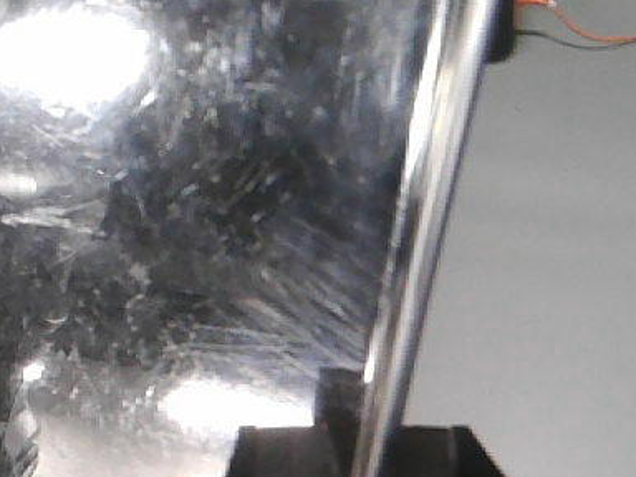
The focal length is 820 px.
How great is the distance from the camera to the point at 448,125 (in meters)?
0.14

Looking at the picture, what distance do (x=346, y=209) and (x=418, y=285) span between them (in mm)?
43

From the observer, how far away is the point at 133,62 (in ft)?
0.65

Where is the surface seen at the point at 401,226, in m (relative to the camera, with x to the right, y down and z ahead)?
(0.018, -0.003, 0.175)

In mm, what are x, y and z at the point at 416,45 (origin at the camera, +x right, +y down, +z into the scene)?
(21, -40, 171)

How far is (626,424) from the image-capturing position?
1.07 meters

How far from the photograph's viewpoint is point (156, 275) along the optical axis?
0.20m

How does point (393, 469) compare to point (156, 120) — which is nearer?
point (393, 469)

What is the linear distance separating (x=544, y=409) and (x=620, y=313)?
6.34 inches

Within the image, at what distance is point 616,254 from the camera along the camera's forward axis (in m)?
1.06

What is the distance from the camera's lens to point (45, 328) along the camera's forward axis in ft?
0.68

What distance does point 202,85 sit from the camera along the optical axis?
0.19 m

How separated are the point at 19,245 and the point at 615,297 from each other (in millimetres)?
973

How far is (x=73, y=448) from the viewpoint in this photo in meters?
0.20

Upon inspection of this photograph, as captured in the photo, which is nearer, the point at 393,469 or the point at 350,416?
the point at 393,469

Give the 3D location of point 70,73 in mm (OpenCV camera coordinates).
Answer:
(-59, -39, 199)

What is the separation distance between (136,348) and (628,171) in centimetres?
102.7

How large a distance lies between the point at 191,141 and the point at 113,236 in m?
0.03

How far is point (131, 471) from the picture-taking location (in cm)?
19.7

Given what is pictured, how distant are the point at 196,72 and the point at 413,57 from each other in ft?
0.17
